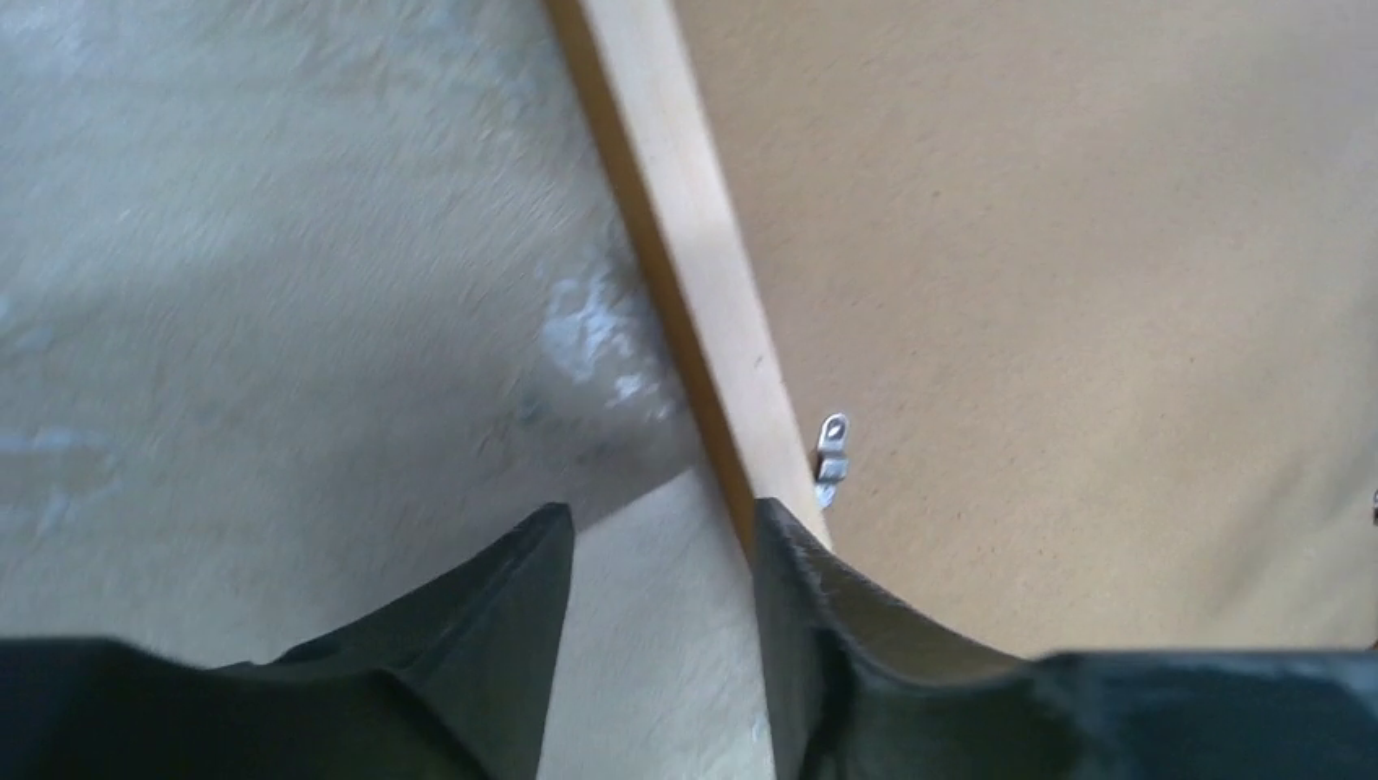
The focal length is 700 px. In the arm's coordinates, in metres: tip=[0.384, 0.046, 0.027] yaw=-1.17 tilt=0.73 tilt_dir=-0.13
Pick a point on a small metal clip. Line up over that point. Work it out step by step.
Small metal clip: pixel (829, 475)
Where the gripper would land: (639, 492)
Offset right in the picture ~ 0.052 m
Offset up in the picture ~ -0.001 m
Picture right, in the arm's axes = (cos(yaw), sin(yaw)) = (cos(-1.17), sin(-1.17)) = (0.390, -0.921)
Picture up, in the arm's axes = (-sin(yaw), cos(yaw)) = (0.921, 0.390)
Move = offset right * picture right + offset up * picture up = 0.052 * (0.390, -0.921) + (-0.001) * (0.921, 0.390) = (0.019, -0.048) m
Target = tip + move = (0.384, 0.046) + (0.019, -0.048) = (0.403, -0.002) m
Length of the move = sqrt(0.019**2 + (-0.048)**2) = 0.052 m
Lined up before the move (within 0.02 m)? 0.052 >= 0.02, so no
